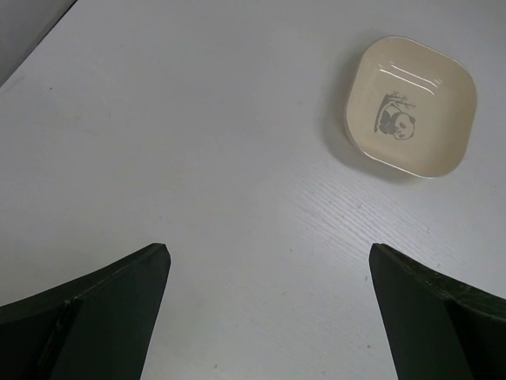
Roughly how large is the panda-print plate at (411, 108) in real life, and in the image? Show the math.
Actual span ≈ 14.2 cm
Opposite edges: (353, 83), (470, 130)
Apparent span = √((470 − 353)² + (130 − 83)²) = 126 px
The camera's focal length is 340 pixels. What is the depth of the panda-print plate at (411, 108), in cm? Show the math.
Depth = focal length × actual span ÷ apparent span = 340 × 14.2 ÷ 126 = 38.3 cm
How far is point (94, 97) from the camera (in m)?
0.34
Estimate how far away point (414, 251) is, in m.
0.38
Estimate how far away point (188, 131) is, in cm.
35.4
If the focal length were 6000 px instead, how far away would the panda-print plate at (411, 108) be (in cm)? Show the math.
Depth = focal length × actual span ÷ apparent span = 6000 × 14.2 ÷ 126 = 676.2 cm
